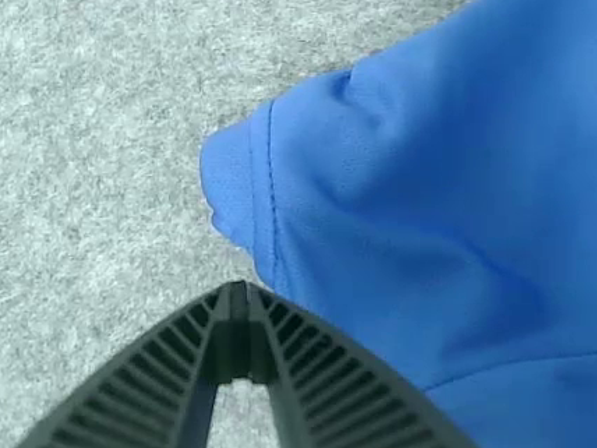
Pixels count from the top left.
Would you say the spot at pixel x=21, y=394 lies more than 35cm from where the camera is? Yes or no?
no

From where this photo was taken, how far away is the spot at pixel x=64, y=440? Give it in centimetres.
Its depth is about 8.5cm.

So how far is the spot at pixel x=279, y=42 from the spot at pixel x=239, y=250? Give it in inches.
Roughly 3.2in in a straight line.

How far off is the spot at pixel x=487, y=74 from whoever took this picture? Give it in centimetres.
Depth: 18.3cm.

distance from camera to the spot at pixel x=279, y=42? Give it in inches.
Roughly 9.3in from the viewpoint.

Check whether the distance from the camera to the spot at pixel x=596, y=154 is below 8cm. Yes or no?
no

